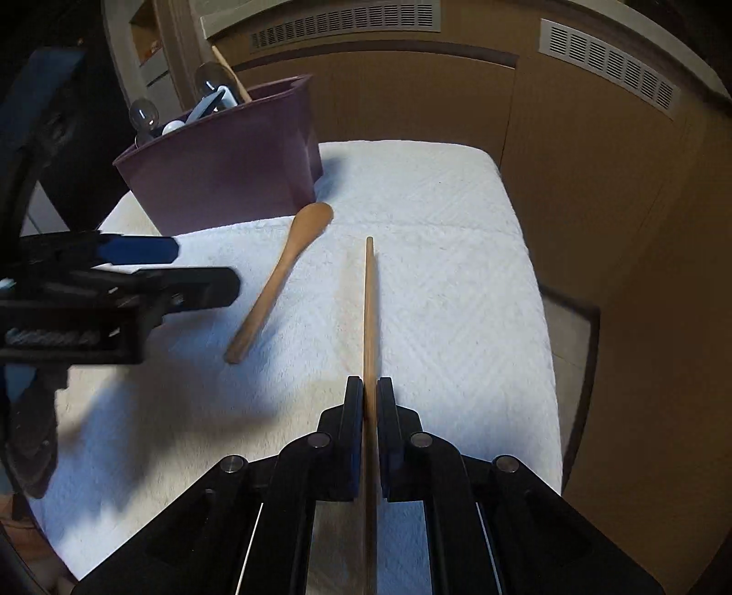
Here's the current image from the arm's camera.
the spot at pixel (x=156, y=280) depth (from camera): 73 mm.
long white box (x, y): No long white box in view.
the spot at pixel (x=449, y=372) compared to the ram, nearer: No ram in view.
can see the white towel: 1.
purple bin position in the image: (x=220, y=170)
